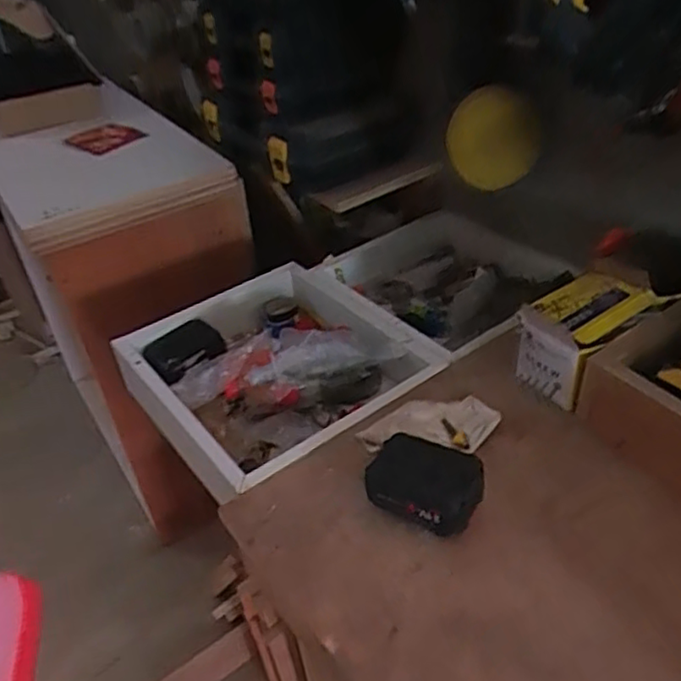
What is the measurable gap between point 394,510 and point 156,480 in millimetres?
1093

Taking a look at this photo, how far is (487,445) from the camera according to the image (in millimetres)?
778

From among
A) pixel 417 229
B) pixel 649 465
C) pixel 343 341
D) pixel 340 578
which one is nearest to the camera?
pixel 340 578

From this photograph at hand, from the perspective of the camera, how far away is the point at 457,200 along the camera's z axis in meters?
1.25

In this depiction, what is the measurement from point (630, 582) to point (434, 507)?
19.6 cm

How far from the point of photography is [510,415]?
826 mm

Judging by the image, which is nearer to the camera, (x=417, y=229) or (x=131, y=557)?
(x=417, y=229)

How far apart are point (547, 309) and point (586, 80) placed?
0.27m

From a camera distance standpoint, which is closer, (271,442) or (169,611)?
(271,442)

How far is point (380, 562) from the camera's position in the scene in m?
0.66

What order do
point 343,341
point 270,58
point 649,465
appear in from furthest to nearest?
1. point 270,58
2. point 343,341
3. point 649,465

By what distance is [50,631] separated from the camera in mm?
1501

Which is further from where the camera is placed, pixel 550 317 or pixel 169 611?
pixel 169 611

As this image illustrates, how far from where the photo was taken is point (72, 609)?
1535 mm

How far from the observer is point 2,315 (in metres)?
2.20

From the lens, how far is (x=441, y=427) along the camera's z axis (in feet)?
2.58

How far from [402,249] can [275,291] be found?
27.1 centimetres

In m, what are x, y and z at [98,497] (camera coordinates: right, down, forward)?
(-0.682, 0.441, 1.853)

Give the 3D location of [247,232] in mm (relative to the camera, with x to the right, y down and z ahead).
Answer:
(-180, -210, 1269)

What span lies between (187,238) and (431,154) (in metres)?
0.48

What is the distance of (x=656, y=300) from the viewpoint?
808 mm

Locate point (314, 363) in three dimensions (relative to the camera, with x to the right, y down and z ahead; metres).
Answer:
(-0.036, 0.032, 0.908)

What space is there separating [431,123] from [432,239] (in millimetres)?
211
